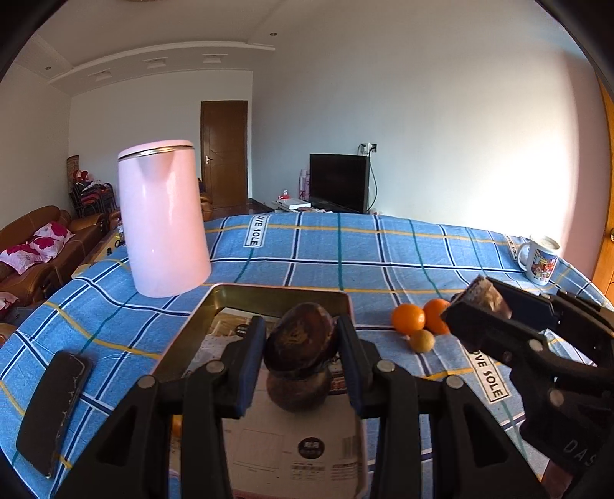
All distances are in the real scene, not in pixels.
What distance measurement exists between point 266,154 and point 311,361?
3.820 metres

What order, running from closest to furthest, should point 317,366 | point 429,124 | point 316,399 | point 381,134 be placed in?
1. point 317,366
2. point 316,399
3. point 429,124
4. point 381,134

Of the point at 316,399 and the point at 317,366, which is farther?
the point at 316,399

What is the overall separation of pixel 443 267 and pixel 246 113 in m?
4.537

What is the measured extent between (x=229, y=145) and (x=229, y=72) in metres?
1.504

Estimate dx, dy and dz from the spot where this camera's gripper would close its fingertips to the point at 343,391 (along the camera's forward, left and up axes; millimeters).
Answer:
(45, -37, -74)

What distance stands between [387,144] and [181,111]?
3.606m

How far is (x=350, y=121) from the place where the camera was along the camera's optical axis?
1725 mm

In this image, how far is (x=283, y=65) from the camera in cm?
239.2

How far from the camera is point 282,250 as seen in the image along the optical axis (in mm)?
412

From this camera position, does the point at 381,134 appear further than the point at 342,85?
No

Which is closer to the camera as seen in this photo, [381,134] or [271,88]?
[381,134]

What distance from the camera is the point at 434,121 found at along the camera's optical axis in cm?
109.3

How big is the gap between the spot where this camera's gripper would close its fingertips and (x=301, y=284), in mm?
209

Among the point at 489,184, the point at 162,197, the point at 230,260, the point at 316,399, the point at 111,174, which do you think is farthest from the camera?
the point at 111,174

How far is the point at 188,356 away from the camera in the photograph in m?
0.192

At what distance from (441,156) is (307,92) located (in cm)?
177.1

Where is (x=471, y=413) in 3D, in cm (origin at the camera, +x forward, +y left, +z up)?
(4.8, -5.5, -4.8)

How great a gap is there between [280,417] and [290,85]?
10.770 feet

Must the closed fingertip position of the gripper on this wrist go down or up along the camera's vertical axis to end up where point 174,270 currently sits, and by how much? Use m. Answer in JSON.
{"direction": "up", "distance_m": 0.024}

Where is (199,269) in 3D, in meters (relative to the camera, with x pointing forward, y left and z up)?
(0.334, 0.153, -0.011)

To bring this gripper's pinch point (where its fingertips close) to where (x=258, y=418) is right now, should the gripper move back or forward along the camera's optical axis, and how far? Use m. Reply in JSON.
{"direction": "forward", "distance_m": 0.021}

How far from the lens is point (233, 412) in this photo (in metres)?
0.063

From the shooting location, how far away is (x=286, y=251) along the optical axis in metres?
0.412

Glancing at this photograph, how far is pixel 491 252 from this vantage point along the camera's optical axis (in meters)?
0.403

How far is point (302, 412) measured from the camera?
0.158 meters

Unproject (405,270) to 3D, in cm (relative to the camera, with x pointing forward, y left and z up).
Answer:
(37.7, -18.1, -1.4)
